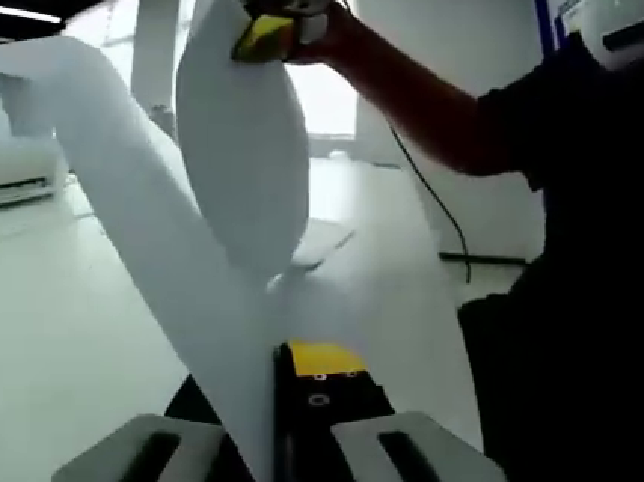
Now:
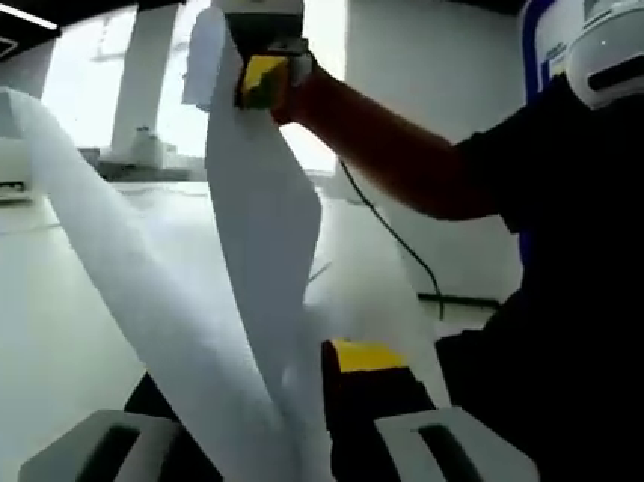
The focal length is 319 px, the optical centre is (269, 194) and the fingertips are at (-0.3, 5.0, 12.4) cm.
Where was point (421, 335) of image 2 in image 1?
[444, 304]
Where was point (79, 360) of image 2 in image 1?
[117, 354]
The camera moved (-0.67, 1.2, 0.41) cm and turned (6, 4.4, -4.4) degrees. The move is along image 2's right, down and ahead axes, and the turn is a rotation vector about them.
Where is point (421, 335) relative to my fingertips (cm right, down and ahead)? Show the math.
Match in image 1: (444, 304)
Lens distortion: too large to triangulate
Estimated depth ≈ 24.9 cm
Right of the camera ≈ 14.0 cm
Down from the camera ≈ 13.0 cm
Offset = (right, down, depth) - fingertips = (14.0, 13.0, 24.9) - (-0.3, 5.0, 12.4) = (14.3, 8.0, 12.5) cm
Between the fingers? no
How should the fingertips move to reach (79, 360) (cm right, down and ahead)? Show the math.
Match in image 1: (117, 354)
Lens distortion: too large to triangulate
Estimated depth ≈ 16.0 cm
Right of the camera ≈ -12.5 cm
Down from the camera ≈ 10.9 cm
Offset = (right, down, depth) - fingertips = (-12.5, 10.9, 16.0) - (-0.3, 5.0, 12.4) = (-12.2, 5.9, 3.6) cm
Between the fingers? no
